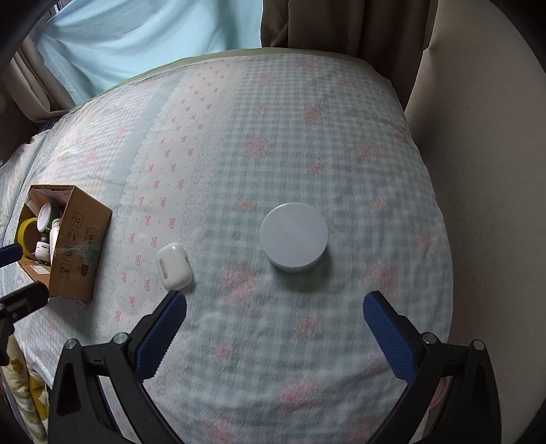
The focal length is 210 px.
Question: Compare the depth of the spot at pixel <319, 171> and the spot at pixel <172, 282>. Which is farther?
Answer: The spot at pixel <319, 171>.

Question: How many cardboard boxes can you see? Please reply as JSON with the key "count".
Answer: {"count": 1}

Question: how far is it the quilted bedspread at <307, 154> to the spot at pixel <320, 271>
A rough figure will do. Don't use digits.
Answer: Sixteen centimetres.

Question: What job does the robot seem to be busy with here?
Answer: It seems to be moving small items between the box and the fabric-covered surface.

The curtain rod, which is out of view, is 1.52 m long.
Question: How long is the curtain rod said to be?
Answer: The curtain rod is said to be 1.52 m long.

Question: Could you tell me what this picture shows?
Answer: A robot's dark grippers reach over a surface covered in pale blue patterned fabric, with a round white object, a small white item and an open cardboard box on it.

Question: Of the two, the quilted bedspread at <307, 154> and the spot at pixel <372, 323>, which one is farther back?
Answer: The quilted bedspread at <307, 154>.

